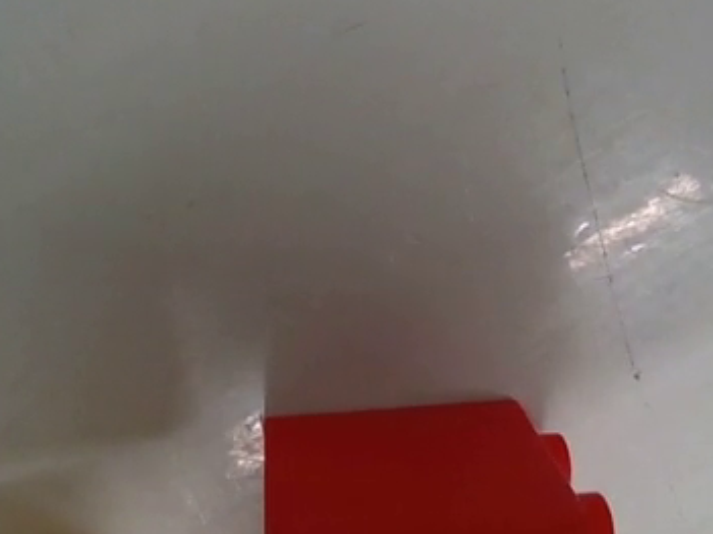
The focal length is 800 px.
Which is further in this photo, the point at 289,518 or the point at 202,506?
the point at 202,506

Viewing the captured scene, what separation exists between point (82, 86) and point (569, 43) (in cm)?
6.2

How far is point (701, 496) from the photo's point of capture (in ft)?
0.428

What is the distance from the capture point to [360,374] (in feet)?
0.385

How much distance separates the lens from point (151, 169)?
0.348 feet

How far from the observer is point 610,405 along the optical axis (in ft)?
0.404

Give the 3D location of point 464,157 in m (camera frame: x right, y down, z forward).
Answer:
(0.015, -0.015, 0.109)

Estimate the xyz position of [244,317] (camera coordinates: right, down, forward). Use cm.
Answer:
(-1.5, 0.7, 11.3)

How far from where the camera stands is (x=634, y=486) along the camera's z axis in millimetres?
128

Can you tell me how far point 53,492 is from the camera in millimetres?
119

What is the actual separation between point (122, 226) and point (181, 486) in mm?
40

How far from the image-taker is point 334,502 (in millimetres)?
98

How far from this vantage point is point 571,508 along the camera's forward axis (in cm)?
9.4

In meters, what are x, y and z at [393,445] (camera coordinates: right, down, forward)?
(0.005, 0.025, 0.110)

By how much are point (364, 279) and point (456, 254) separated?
13mm

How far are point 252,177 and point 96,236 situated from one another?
2.2cm

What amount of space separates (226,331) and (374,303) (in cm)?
2.1

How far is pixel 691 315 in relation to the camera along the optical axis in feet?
0.393

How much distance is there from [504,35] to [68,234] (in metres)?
0.062

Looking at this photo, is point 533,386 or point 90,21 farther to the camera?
point 533,386
